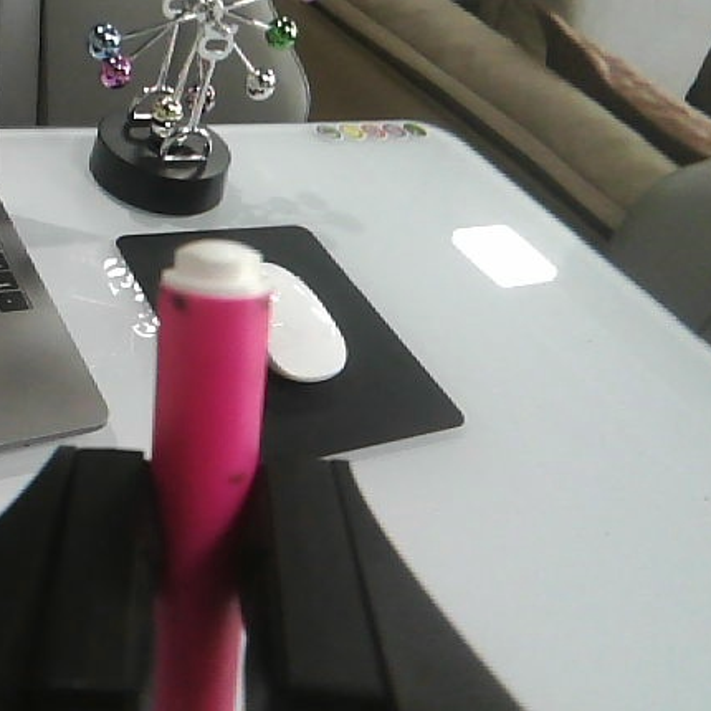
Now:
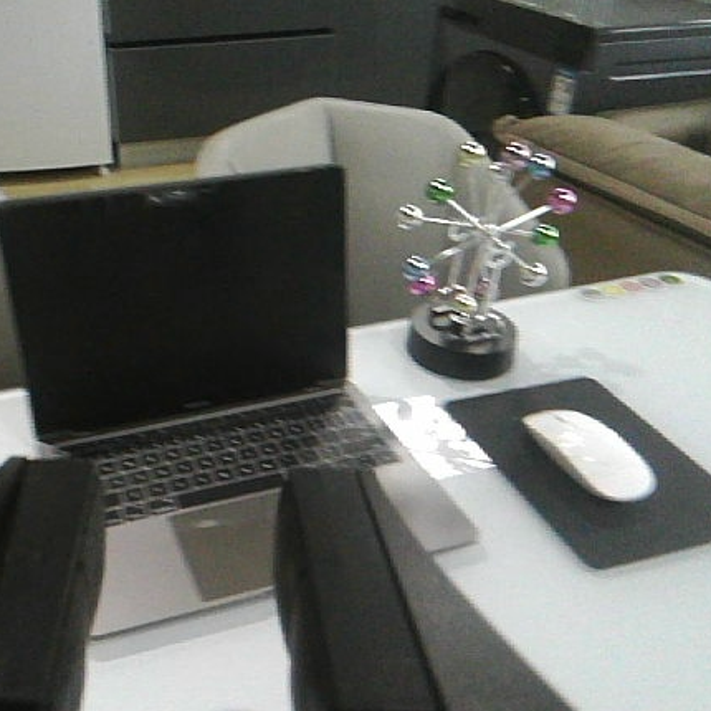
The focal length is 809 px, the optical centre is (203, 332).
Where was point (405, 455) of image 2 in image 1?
[41, 301]
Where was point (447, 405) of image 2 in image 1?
[119, 240]
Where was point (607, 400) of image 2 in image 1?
[317, 256]
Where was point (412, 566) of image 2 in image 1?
on the gripper
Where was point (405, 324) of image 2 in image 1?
[94, 133]
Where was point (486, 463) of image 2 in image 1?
[149, 320]
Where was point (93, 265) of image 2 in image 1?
out of view
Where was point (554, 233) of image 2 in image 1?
[293, 32]
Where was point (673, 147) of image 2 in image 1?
[445, 3]
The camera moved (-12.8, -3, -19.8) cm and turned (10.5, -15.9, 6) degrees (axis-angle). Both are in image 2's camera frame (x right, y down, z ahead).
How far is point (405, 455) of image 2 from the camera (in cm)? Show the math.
Match in image 1: (41, 301)
Lens distortion: small
Corrected for the turn = (41, 301) rotated by (-10.5, 15.9, -6) degrees = (273, 455)
Disparity in x = 273 - 405 = -132 px
Pixels from centre = 273 - 203 = 70 px
Depth = (focal length * move right - pixels from centre * move ahead) / disparity = (809 * (-12.8) - 70 * (-19.8)) / (-132) = (-10355.2 - (-1386)) / (-132) = -8969.2 / (-132) = 67.9 cm
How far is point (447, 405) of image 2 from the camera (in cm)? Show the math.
Match in image 1: (119, 240)
Lens distortion: small
Corrected for the turn = (119, 240) rotated by (-10.5, 15.9, -6) degrees = (344, 387)
Disparity in x = 344 - 447 = -103 px
Pixels from centre = 344 - 203 = 141 px
Depth = (focal length * move right - pixels from centre * move ahead) / disparity = (809 * (-12.8) - 141 * (-19.8)) / (-103) = (-10355.2 - (-2791.8)) / (-103) = -7563.4 / (-103) = 73.4 cm
